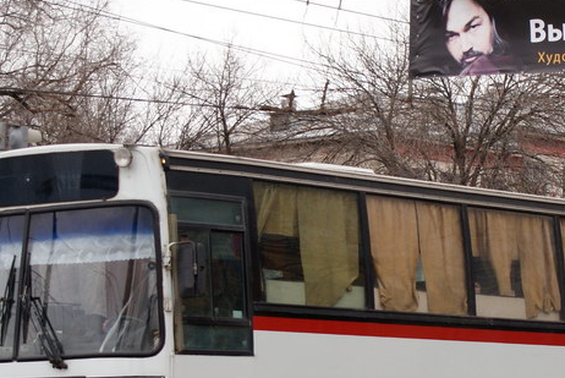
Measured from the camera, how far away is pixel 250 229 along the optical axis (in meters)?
14.8

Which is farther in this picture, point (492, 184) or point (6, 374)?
point (492, 184)

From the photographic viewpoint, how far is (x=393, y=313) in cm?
1595

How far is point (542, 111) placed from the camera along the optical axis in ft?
136

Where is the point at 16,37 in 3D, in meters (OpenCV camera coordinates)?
(-5.71, -3.26, 39.97)

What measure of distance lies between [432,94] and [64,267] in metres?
27.2

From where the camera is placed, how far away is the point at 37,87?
40.2m

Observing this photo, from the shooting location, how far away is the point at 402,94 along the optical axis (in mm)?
41136

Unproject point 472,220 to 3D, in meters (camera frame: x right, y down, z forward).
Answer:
(1.78, 0.30, 17.12)

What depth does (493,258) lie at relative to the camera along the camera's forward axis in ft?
56.3

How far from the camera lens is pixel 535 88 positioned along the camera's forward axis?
41284mm

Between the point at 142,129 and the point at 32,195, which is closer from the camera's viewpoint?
the point at 32,195

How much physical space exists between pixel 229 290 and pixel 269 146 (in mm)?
32863

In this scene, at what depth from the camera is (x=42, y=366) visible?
14.2 metres

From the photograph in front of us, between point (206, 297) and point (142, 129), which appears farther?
point (142, 129)

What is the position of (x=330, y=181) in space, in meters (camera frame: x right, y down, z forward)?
(0.41, -0.06, 15.69)

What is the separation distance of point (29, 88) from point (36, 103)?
1.13ft

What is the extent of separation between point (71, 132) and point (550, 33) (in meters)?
17.6

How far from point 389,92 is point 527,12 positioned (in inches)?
616

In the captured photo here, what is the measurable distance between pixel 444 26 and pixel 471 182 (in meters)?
14.0

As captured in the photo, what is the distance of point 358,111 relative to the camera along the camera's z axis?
136 feet

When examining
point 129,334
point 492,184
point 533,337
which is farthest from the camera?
point 492,184

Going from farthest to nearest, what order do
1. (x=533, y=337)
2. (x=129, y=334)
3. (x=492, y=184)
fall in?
(x=492, y=184) > (x=533, y=337) > (x=129, y=334)
